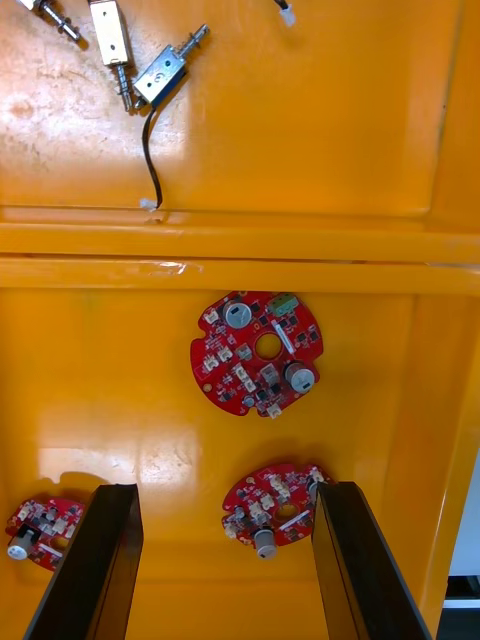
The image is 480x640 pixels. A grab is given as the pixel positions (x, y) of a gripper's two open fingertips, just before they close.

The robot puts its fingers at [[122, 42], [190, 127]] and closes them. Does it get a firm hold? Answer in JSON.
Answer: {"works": false, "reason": "blocked"}

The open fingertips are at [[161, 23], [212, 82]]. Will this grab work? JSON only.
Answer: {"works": true}

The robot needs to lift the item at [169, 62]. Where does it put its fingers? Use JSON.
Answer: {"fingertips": [[151, 40], [198, 92]]}

